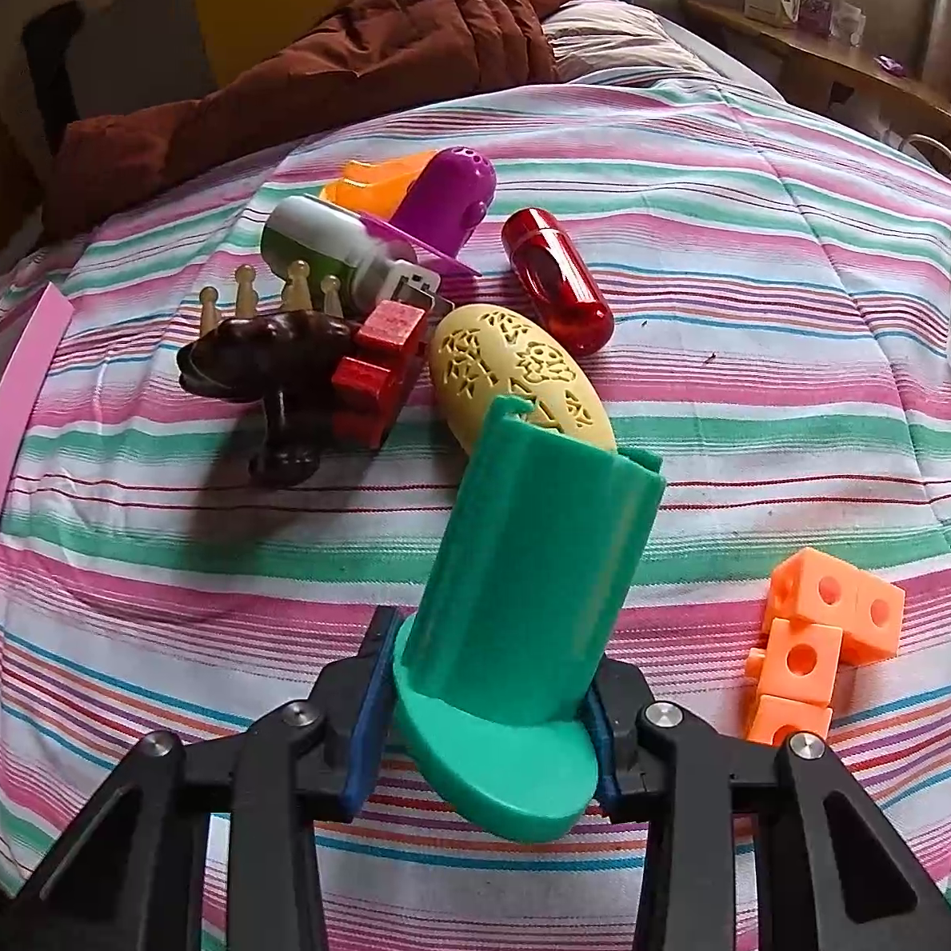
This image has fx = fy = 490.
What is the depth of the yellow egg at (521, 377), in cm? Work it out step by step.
Real size ~ 4.5 cm
Opposite edges: (433, 381), (584, 375)
Apparent size = sqrt((584 - 433)**2 + (381 - 375)**2) = 151 px
Distance from the camera = focal length * real size / apparent size = 490 * 4.5 / 151 = 14.6 cm
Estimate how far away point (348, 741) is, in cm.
7.1
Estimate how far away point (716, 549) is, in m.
0.131
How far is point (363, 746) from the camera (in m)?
0.072
